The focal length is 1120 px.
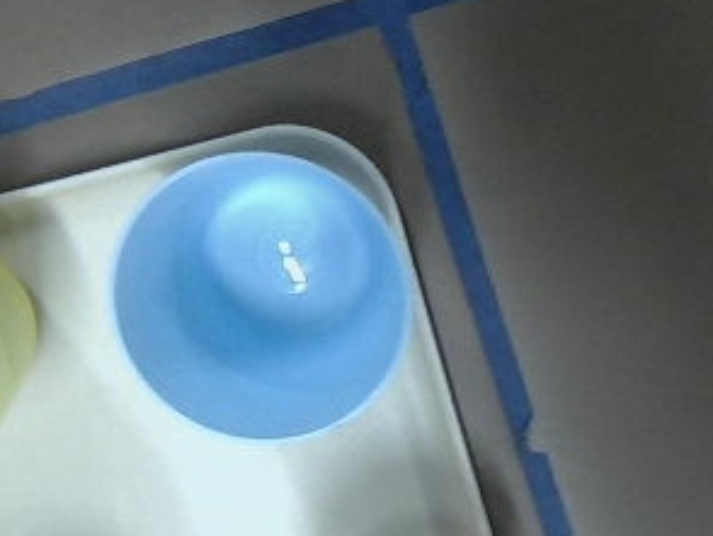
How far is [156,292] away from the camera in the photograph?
324 mm

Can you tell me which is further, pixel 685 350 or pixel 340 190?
pixel 685 350

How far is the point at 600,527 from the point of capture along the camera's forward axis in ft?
1.29

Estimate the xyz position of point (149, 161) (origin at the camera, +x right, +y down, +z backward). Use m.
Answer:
(-0.064, -0.033, -0.368)

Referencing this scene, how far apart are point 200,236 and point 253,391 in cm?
5.5

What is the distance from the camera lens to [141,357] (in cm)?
30.1

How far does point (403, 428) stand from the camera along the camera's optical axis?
38.7cm

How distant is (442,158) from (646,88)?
72mm

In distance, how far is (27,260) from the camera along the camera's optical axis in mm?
379

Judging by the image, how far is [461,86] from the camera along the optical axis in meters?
0.37

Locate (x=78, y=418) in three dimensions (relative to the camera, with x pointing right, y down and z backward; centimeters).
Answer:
(-9.1, 5.0, -38.8)

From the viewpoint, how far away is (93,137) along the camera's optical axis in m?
0.38

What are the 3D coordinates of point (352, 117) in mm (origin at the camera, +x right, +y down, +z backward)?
(-1, -49, -373)

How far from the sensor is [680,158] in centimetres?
37.3

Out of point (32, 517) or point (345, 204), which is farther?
point (32, 517)

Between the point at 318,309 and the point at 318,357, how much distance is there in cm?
2.4

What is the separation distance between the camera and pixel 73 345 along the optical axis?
38.3 centimetres

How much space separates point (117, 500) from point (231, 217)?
0.11 metres

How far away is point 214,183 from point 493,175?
10.1 centimetres

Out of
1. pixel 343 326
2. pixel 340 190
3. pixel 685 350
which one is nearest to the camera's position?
pixel 340 190

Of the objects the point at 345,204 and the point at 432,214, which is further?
the point at 432,214

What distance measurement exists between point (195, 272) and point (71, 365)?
61 mm

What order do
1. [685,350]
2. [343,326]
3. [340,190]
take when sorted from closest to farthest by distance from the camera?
[340,190], [343,326], [685,350]
